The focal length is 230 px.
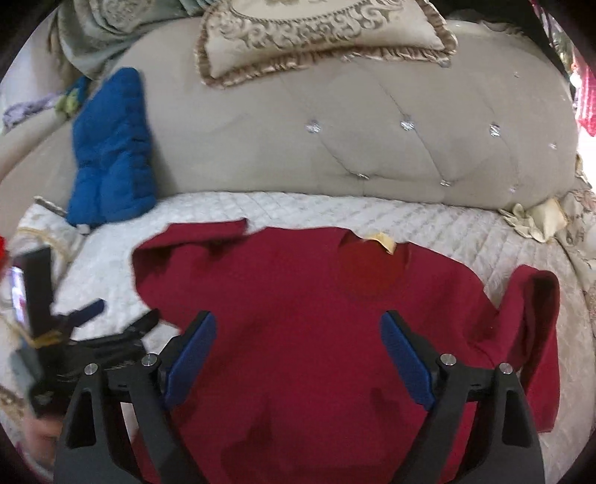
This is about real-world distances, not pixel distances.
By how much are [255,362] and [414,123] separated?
1.220ft

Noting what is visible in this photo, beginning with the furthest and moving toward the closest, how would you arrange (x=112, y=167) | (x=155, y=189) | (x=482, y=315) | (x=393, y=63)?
(x=155, y=189) → (x=112, y=167) → (x=393, y=63) → (x=482, y=315)

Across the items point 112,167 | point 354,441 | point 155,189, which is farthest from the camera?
point 155,189

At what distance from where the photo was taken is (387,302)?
22.7 cm

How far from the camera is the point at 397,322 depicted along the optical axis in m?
0.09

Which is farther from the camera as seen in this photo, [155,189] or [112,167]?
[155,189]

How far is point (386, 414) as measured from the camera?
0.11m

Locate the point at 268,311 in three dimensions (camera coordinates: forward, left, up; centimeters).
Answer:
(22.9, 3.1, -6.4)

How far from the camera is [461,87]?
214 millimetres

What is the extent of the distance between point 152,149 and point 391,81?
0.58 meters

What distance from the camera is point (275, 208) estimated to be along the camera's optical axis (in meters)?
0.40

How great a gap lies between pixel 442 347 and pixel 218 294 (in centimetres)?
23.6

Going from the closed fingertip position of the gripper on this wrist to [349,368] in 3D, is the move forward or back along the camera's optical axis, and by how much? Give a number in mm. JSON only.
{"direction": "forward", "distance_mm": 31}

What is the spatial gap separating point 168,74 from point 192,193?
0.33m

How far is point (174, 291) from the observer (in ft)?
0.83

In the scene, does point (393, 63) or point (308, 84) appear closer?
point (393, 63)

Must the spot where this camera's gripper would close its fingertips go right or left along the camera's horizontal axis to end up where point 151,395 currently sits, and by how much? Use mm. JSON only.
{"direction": "left", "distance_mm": 48}

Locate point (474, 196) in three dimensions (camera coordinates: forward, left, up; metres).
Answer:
(0.319, -0.318, 0.096)

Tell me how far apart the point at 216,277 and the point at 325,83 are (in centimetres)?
33.7

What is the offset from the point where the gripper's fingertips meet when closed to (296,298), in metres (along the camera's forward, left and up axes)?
(0.111, 0.004, -0.016)

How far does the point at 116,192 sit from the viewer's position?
0.44 m

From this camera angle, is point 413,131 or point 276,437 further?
point 413,131

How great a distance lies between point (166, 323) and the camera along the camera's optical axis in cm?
25.4

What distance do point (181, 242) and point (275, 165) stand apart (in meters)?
0.23

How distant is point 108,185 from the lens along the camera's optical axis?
443 mm

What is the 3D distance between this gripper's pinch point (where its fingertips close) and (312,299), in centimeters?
11.1

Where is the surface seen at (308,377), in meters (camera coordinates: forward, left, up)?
(0.154, -0.007, -0.097)
